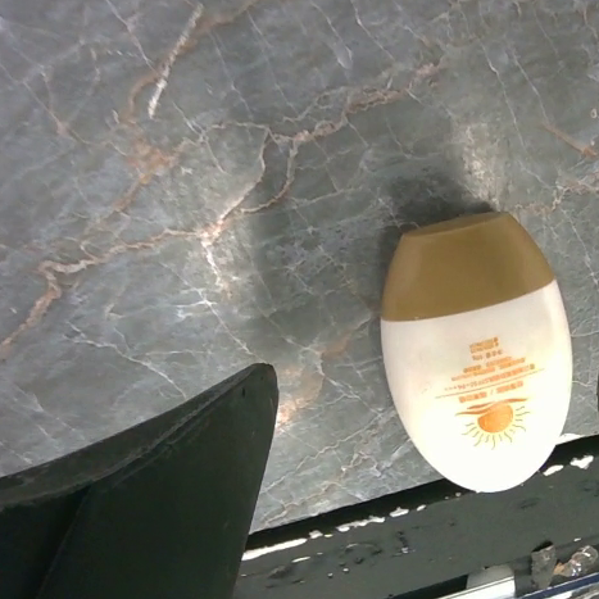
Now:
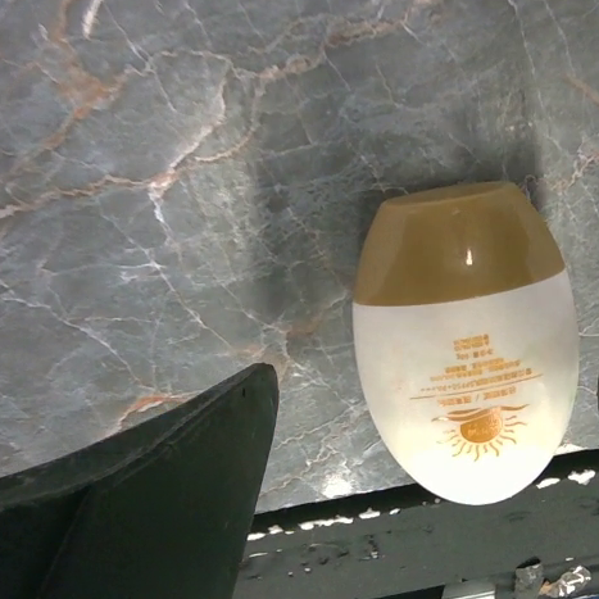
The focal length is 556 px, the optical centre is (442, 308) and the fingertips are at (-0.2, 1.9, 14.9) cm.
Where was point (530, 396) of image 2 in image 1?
[534, 389]
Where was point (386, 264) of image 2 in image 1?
[408, 286]
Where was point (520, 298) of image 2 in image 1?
[521, 305]
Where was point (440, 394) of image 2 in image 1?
[460, 391]
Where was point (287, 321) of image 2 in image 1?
[322, 343]
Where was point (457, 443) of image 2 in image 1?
[476, 434]
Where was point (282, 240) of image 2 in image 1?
[315, 273]
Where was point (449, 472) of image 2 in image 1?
[471, 462]
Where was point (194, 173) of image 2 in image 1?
[239, 222]
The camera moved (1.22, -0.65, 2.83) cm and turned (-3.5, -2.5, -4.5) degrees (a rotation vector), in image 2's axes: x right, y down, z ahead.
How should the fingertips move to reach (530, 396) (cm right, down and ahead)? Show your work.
Match in image 1: (534, 389)
Lens distortion: small
With the camera's turn undone = (534, 389) rotated by (3.5, 2.5, 4.5) degrees = (553, 363)
Shift in y = 363 - 396 = -33 px
Pixels from centre = 363 - 308 = 55 px
Depth = (focal length * move down - pixels from centre * move ahead) / shift = (556 * (-0.65) - 55 * 2.83) / (-33) = (-361.4 - 155.65) / (-33) = -517.05 / (-33) = 15.7 cm
Right of the camera = (x - centre x) * depth / focal length = (530 - 442) * 15.7 / 556 = 2.5 cm
Down from the camera = (y - centre y) * depth / focal length = (396 - 308) * 15.7 / 556 = 2.5 cm
From the fingertips = (right, down, depth) - fingertips = (2.5, 2.5, 15.7) - (-0.2, 1.9, 14.9) = (2.7, 0.6, 0.8) cm
Would the fingertips close on that exact spot? maybe
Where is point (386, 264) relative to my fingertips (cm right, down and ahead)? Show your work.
Match in image 1: (408, 286)
Lens distortion: small
With the camera's turn undone = (408, 286) rotated by (3.5, 2.5, 4.5) degrees = (435, 250)
Shift in x = 435 - 386 = 49 px
Pixels from centre = 435 - 442 = -7 px
Depth = (focal length * move right - pixels from centre * move ahead) / shift = (556 * 1.22 - (-7) * 2.83) / 49 = (678.32 - (-19.81)) / 49 = 698.13 / 49 = 14.2 cm
Right of the camera = (x - centre x) * depth / focal length = (386 - 442) * 14.2 / 556 = -1.4 cm
Down from the camera = (y - centre y) * depth / focal length = (264 - 308) * 14.2 / 556 = -1.1 cm
From the fingertips = (right, down, depth) - fingertips = (-1.4, -1.1, 14.2) - (-0.2, 1.9, 14.9) = (-1.2, -3.0, -0.7) cm
Would the fingertips close on that exact spot? no
